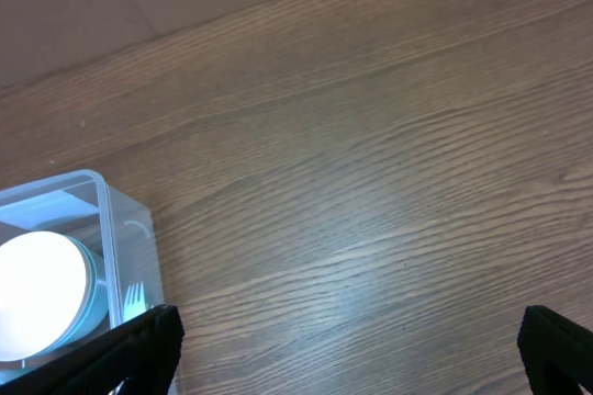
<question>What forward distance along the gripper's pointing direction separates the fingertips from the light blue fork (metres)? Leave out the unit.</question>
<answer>0.188</answer>
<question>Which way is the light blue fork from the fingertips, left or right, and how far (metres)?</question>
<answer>left by 0.199</answer>
